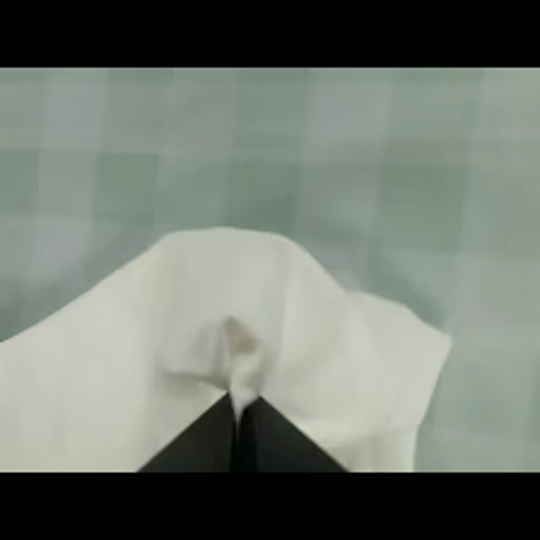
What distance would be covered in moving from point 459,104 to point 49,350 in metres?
0.228

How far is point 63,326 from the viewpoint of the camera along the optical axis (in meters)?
0.285

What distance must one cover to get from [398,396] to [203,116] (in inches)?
6.54

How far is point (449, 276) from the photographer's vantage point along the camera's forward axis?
0.809 feet

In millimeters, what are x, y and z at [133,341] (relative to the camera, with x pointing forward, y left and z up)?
(275, 50, -20)

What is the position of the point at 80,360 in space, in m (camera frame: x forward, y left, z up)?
(0.282, 0.078, -0.031)

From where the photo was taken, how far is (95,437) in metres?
0.278

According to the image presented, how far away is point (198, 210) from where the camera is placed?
0.928 ft

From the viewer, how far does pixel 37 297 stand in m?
0.319

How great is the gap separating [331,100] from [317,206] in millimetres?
49

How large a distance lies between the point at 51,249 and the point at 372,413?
195 mm

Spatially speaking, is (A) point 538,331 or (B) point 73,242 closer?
(A) point 538,331

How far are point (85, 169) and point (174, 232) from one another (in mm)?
64

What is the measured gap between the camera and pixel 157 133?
0.946ft

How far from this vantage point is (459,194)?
0.243m

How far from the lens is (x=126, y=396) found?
10.80 inches

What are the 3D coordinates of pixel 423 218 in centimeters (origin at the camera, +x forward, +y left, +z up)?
(24.9, -8.5, 3.7)

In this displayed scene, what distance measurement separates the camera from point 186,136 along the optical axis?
0.283 meters

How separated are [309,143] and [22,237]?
172 millimetres
